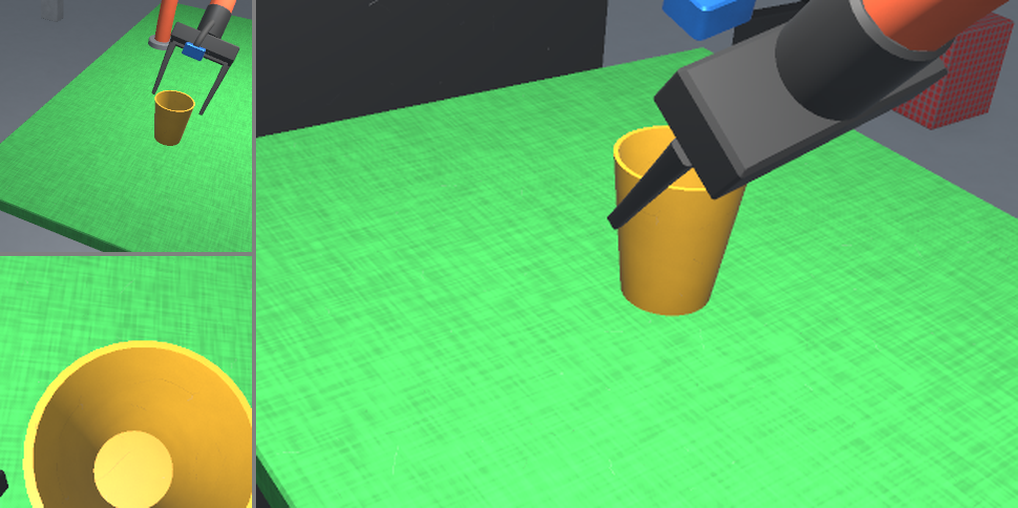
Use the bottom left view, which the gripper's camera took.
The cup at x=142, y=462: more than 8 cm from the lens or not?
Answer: Yes.
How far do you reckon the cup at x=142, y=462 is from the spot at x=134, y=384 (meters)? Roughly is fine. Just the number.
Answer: 0.07
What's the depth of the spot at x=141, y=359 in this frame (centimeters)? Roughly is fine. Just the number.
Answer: 12
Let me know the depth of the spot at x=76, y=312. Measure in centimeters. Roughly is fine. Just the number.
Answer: 24
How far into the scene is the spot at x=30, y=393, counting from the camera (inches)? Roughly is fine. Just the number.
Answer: 8
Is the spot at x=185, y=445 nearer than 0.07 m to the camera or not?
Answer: No.
